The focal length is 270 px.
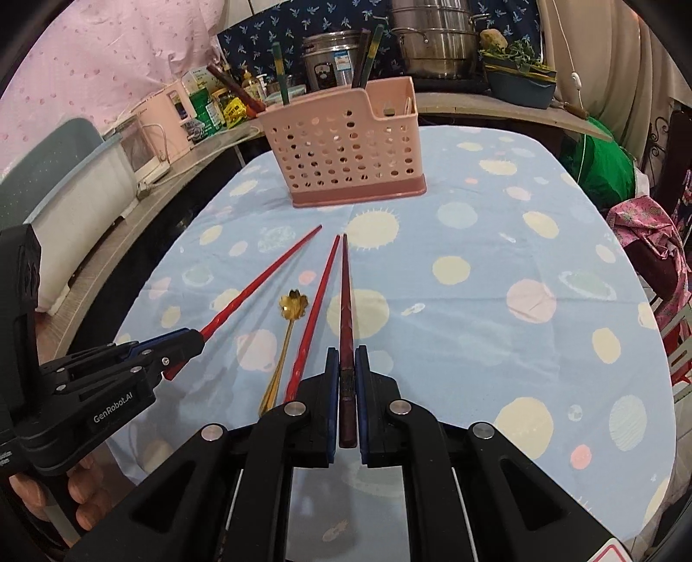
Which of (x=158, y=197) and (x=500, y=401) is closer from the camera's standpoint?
(x=500, y=401)

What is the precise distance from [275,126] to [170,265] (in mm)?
265

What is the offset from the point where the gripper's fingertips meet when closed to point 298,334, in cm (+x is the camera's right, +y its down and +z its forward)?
(-4.3, 0.1, 9.6)

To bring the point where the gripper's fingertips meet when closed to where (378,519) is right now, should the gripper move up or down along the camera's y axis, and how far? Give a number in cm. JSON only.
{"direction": "down", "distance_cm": 10.6}

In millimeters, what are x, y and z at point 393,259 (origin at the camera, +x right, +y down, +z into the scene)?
(44, -30, 254)

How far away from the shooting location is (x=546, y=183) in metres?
0.286

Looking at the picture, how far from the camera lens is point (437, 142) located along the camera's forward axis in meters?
0.417

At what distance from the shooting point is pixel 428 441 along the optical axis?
63 millimetres

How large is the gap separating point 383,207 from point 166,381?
0.314 meters

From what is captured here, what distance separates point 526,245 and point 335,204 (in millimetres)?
236

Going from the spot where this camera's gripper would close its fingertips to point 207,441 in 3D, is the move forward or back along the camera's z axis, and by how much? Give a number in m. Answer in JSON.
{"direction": "back", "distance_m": 0.070}

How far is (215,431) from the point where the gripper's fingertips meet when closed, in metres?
0.077

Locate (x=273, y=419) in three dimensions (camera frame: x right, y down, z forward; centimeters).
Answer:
(-2.2, 3.8, 7.2)

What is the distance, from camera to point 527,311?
18.4 centimetres

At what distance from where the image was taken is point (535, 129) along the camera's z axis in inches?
19.94

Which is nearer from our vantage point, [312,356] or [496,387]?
[496,387]

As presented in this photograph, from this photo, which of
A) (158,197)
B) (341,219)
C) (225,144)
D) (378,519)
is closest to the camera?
(378,519)

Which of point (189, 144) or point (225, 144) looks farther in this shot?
point (189, 144)

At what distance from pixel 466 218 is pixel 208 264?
0.327m

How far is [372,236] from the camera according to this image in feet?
0.922

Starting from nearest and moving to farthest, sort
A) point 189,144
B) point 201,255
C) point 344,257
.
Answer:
point 344,257, point 201,255, point 189,144

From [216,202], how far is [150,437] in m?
0.424

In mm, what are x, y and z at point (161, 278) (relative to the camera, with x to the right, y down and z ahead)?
(-287, -18, 340)

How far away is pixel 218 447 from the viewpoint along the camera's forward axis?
0.059 metres

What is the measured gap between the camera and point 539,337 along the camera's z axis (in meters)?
0.167

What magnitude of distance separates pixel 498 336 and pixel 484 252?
0.090m

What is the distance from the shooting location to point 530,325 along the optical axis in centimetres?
17.5
